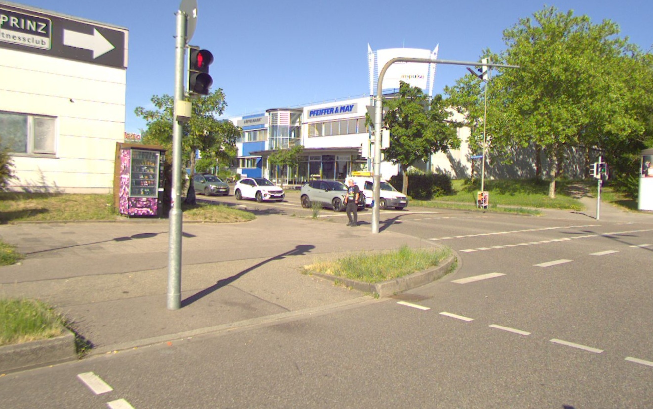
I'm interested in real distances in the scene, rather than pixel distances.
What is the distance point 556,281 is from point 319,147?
4952 centimetres

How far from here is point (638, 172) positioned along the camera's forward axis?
1628 inches

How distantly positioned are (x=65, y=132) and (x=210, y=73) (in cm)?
1325

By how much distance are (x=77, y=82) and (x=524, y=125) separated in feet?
102

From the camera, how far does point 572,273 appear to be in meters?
9.28

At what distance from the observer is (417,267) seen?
8.58m

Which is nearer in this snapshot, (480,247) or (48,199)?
(480,247)

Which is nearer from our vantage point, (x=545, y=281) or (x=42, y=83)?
(x=545, y=281)

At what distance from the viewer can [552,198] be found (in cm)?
3856

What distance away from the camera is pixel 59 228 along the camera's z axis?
36.9 ft

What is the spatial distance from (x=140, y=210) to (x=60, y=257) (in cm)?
606

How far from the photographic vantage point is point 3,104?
51.0ft

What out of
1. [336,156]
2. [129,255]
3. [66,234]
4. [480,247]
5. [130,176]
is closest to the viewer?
[129,255]

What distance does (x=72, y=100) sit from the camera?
1693 centimetres

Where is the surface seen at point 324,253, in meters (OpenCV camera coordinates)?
(-0.05, 0.97, 10.15)

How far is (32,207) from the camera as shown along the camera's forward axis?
504 inches

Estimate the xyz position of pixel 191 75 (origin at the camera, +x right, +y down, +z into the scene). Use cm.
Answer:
(-165, -150, 589)

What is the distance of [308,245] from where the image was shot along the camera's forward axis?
37.4 feet

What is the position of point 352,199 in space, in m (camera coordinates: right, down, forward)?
(0.93, -0.18, 18.24)

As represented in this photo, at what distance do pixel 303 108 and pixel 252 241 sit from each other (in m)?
54.0

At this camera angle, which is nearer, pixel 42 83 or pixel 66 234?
pixel 66 234

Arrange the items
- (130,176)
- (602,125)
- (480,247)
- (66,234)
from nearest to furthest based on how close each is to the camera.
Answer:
1. (66,234)
2. (480,247)
3. (130,176)
4. (602,125)

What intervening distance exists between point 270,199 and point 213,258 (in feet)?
80.1
